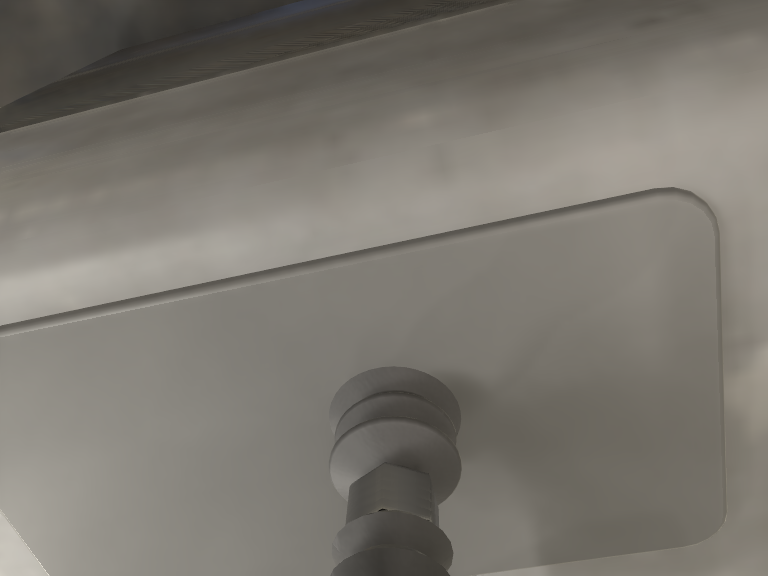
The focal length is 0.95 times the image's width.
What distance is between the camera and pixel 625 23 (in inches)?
4.39

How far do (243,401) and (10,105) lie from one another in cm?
12.9

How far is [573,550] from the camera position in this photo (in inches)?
5.30

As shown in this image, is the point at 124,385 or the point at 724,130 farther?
the point at 124,385

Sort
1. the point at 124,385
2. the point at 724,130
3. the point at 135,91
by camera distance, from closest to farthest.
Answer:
the point at 724,130 → the point at 124,385 → the point at 135,91

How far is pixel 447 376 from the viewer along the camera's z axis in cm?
11.5

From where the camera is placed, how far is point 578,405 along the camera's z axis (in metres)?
0.117

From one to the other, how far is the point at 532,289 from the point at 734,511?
6.2cm

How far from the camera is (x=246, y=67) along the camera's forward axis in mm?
151

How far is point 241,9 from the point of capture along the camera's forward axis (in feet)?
0.859

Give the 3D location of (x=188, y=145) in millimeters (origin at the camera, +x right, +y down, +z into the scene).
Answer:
(-31, -23, 117)

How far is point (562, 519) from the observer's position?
13.1 cm

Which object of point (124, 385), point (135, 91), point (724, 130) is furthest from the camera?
point (135, 91)

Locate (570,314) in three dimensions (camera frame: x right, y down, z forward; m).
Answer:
(0.028, 0.004, 0.108)

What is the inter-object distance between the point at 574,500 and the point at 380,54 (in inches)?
3.39

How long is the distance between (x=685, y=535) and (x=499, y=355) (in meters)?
0.053

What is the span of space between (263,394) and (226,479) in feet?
0.069

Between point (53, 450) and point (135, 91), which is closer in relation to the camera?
point (53, 450)

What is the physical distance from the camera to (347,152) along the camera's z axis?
0.343 feet

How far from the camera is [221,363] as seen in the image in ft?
0.379

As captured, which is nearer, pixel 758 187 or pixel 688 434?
pixel 758 187

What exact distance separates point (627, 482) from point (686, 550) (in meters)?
0.024

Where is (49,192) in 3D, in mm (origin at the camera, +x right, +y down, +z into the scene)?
(-53, -15, 116)
